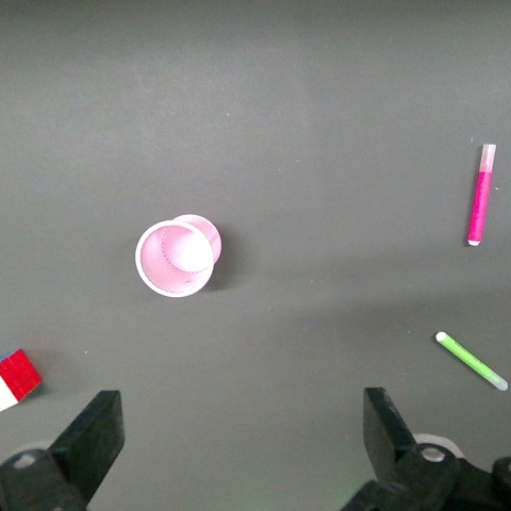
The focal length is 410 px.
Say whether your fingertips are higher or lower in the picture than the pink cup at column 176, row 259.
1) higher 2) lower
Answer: 2
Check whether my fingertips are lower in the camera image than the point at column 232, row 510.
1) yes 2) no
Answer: 2
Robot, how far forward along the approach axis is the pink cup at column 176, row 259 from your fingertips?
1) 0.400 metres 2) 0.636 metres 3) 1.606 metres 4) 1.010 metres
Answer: 1
